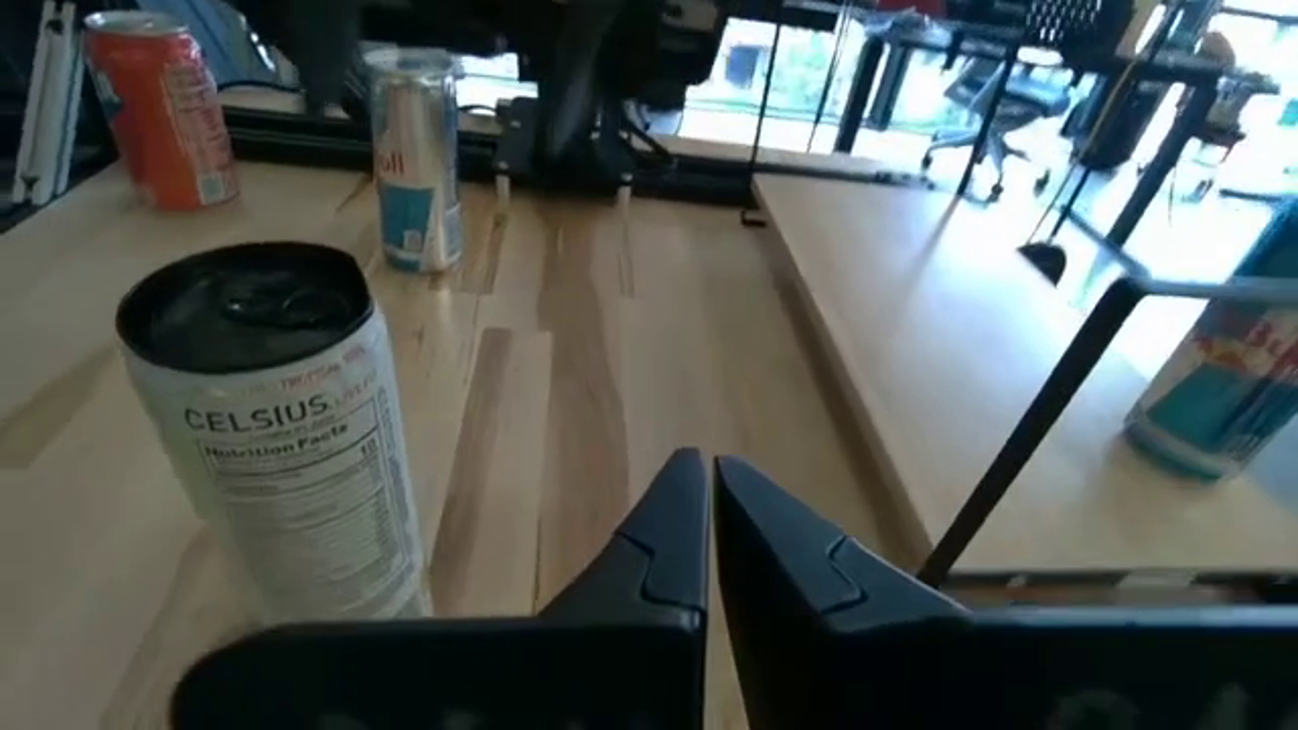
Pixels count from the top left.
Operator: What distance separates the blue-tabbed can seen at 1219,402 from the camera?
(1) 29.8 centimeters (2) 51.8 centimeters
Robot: 1
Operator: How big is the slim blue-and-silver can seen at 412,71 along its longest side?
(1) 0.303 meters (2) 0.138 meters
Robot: 2
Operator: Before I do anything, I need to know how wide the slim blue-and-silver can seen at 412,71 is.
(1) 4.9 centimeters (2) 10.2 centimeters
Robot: 1
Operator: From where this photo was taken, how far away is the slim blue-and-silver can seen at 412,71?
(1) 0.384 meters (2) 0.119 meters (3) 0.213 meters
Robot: 1
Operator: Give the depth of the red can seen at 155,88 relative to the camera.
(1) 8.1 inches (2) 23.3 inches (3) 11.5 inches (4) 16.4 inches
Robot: 4
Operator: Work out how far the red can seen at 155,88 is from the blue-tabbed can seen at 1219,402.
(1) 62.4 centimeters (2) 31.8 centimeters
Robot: 1
